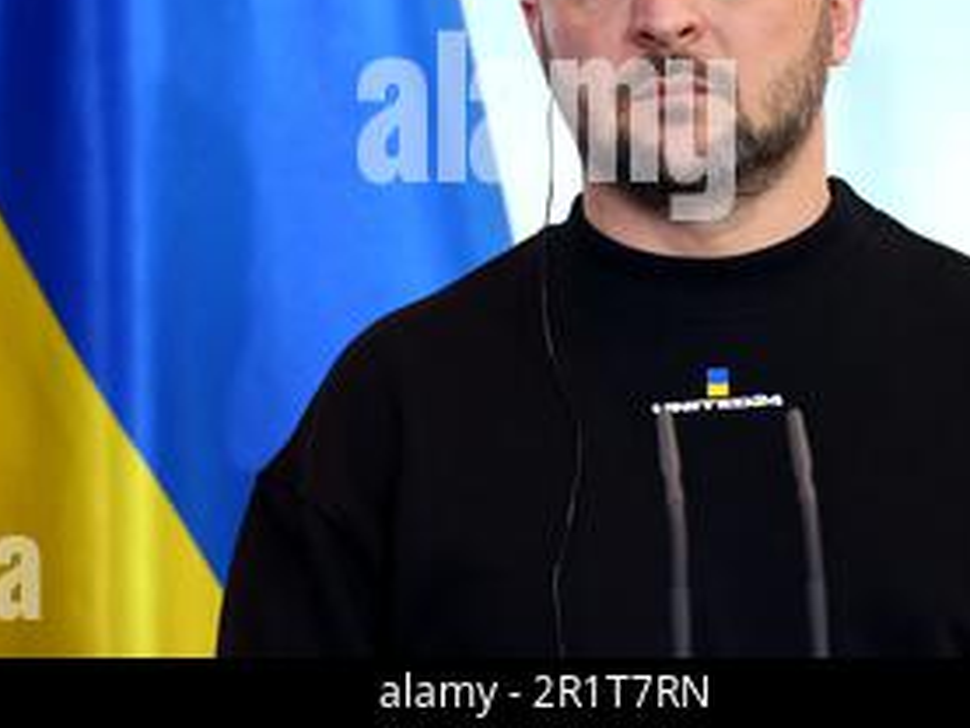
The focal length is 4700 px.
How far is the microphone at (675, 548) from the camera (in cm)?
227.1
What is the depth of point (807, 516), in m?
2.272
